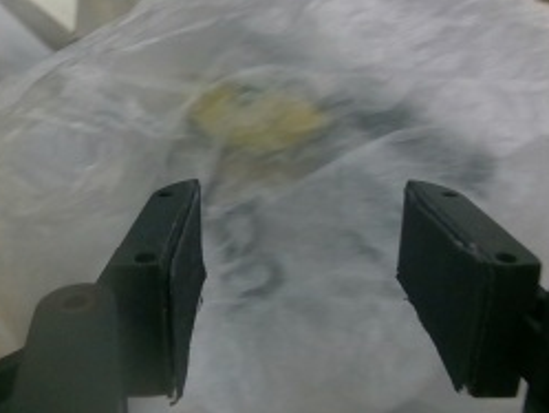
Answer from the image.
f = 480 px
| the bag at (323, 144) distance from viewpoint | 179 mm. |
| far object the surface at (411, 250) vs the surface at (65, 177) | The surface at (65, 177). |
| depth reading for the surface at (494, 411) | 168 mm. |
